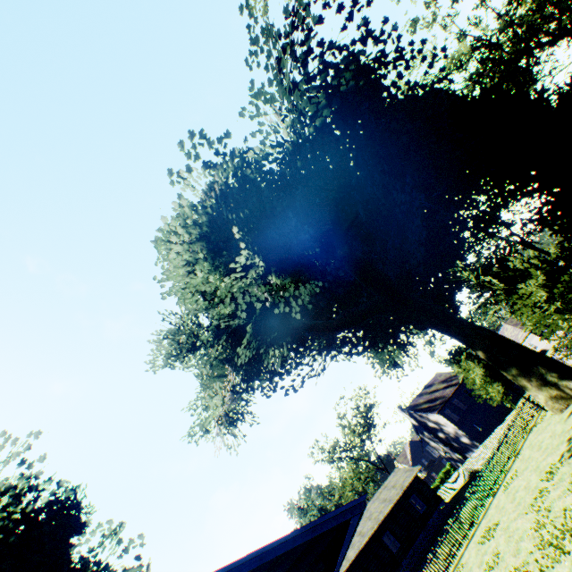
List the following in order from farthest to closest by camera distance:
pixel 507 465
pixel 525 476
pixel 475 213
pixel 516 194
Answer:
pixel 475 213 → pixel 516 194 → pixel 507 465 → pixel 525 476

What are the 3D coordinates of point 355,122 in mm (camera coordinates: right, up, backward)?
(4340, 10221, -17922)

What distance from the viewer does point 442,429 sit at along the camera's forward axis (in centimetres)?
4556

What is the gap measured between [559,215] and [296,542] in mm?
27166

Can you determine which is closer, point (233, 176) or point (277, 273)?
point (277, 273)

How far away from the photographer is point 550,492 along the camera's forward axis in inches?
490

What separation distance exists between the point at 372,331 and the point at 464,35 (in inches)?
1168

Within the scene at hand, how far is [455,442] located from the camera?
44.8 metres

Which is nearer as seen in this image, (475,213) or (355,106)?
(355,106)

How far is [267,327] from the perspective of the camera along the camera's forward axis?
1936 cm

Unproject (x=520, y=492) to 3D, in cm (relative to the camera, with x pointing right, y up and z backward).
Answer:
(1289, -1137, -1572)

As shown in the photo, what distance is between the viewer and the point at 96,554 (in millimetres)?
20047

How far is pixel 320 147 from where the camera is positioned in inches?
730

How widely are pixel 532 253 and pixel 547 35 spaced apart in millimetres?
29020

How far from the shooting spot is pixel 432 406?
153ft

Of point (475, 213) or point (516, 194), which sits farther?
point (475, 213)

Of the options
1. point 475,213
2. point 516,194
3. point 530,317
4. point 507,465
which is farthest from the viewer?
point 475,213

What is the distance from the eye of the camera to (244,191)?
909 inches

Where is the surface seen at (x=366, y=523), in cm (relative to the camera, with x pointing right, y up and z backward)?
(919, -2696, -3250)

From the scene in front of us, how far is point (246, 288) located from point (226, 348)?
30.4 feet

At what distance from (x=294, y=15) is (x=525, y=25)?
79.2 feet

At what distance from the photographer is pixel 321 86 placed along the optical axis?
18.5m

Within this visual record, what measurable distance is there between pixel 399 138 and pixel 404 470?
38696 millimetres
